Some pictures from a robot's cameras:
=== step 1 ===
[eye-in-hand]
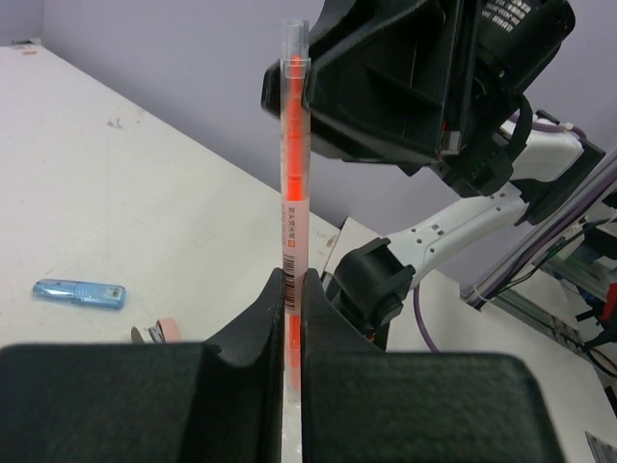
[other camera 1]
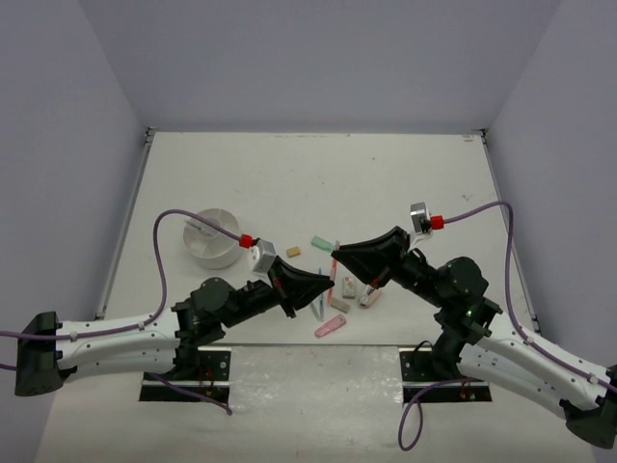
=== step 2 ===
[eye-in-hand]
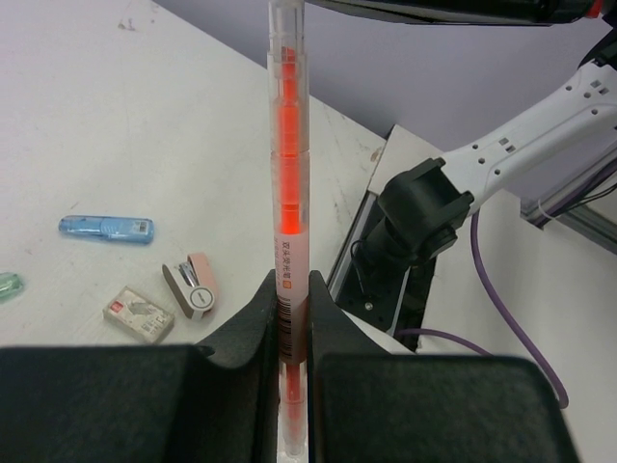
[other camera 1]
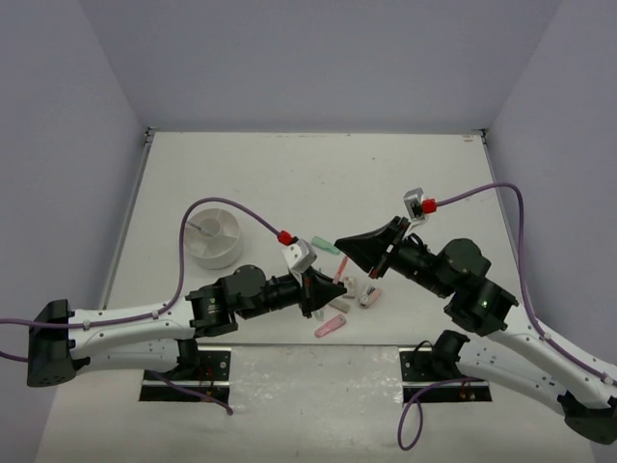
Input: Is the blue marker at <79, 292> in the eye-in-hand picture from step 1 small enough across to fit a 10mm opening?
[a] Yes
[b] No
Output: [b] No
